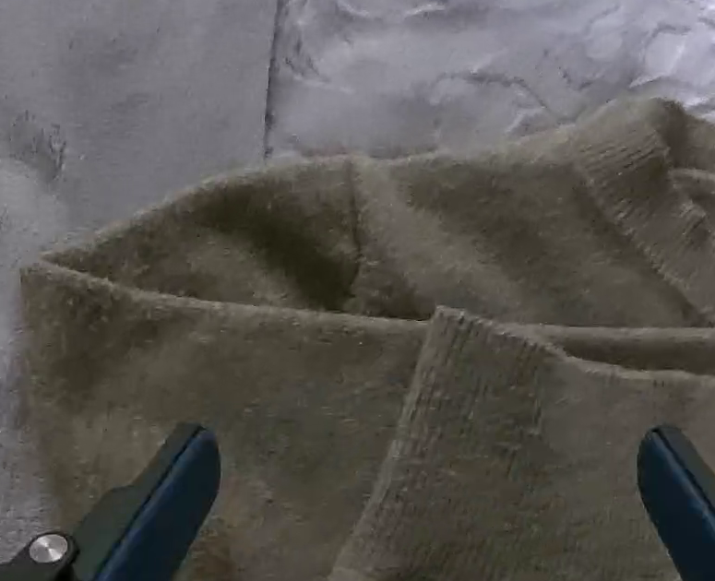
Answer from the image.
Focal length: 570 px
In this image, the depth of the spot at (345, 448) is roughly 14.1 centimeters.
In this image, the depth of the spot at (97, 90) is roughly 14.8 centimeters.
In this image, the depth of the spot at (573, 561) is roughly 13.1 centimeters.
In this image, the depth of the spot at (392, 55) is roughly 17.6 centimeters.
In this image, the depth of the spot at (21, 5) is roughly 14.2 centimeters.
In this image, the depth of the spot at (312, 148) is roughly 16.5 centimeters.
